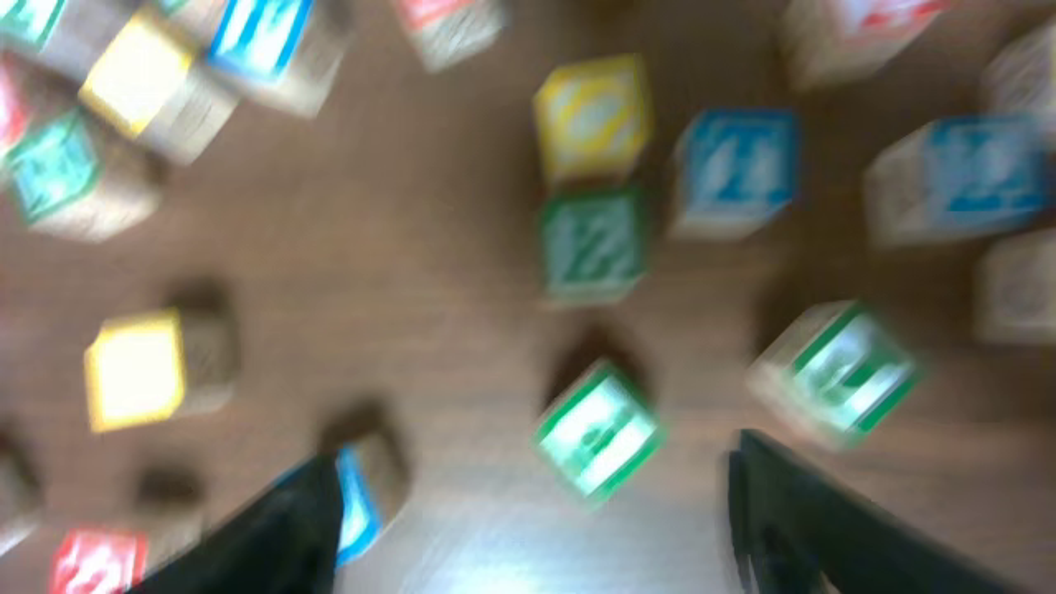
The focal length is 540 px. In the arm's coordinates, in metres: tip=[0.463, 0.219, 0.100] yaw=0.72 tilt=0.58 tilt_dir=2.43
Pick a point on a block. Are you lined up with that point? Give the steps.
Block: pixel (834, 373)
Where the gripper would land: (543, 441)
Offset right in the picture ~ 0.087 m
Offset up in the picture ~ 0.022 m
Picture right, in the arm's axes = (cos(yaw), sin(yaw)) = (cos(0.72), sin(0.72)) = (0.752, 0.659)
Picture up, in the arm's axes = (-sin(yaw), cos(yaw)) = (-0.659, 0.752)
Move = offset right * picture right + offset up * picture up = 0.087 * (0.752, 0.659) + 0.022 * (-0.659, 0.752) = (0.051, 0.074) m
New position = tip + move = (0.463, 0.219) + (0.051, 0.074) = (0.514, 0.293) m
Length of the move = sqrt(0.051**2 + 0.074**2) = 0.090 m
Lined up (within 0.02 m)? 0.090 >= 0.02, so no
